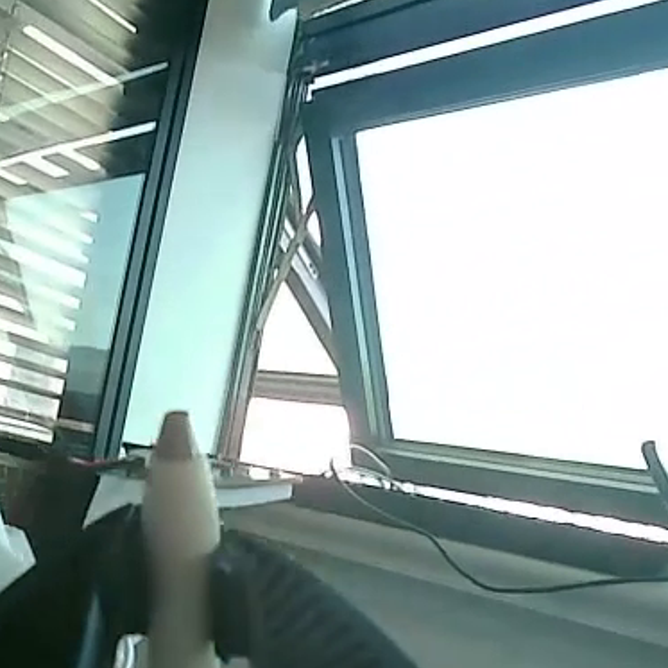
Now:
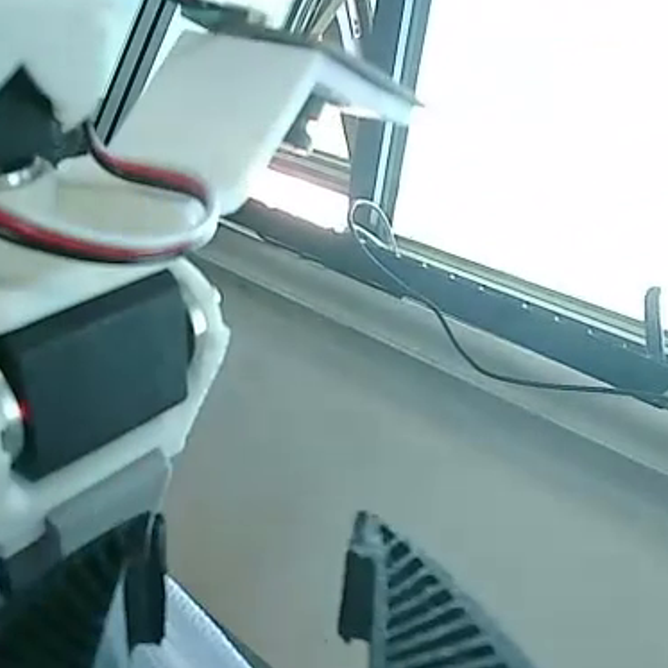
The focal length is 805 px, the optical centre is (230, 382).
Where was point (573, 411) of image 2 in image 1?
[582, 607]
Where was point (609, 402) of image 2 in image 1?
[611, 592]
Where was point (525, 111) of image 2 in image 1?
[478, 309]
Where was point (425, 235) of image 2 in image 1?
[424, 435]
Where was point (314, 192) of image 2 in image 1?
[315, 413]
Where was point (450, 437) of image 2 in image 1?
[482, 652]
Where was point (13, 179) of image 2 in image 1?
out of view
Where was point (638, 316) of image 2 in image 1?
[644, 469]
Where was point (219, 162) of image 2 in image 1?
hidden
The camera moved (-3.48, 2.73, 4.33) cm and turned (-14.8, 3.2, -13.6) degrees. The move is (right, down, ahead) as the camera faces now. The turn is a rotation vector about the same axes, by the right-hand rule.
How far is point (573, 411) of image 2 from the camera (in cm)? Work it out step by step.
In image 1: (582, 607)
Lens distortion: small
Without the rotation = (582, 607) rotated by (14.8, -3.2, 13.6) degrees = (480, 458)
Shift in x = 480 - 573 = -93 px
Pixels from centre = 480 - 230 = 250 px
Depth = (focal length · move right - pixels from centre · move ahead) / shift = (805 · (-3.48) - 250 · 4.33) / (-93) = (-2801.4 - 1082.5) / (-93) = -3883.9 / (-93) = 41.8 cm
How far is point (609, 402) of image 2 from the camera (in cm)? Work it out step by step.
In image 1: (611, 592)
Lens distortion: small
Without the rotation = (611, 592) rotated by (14.8, -3.2, 13.6) degrees = (510, 451)
Shift in x = 510 - 609 = -99 px
Pixels from centre = 510 - 230 = 280 px
Depth = (focal length · move right - pixels from centre · move ahead) / shift = (805 · (-3.48) - 280 · 4.33) / (-99) = (-2801.4 - 1212.4) / (-99) = -4013.8 / (-99) = 40.5 cm
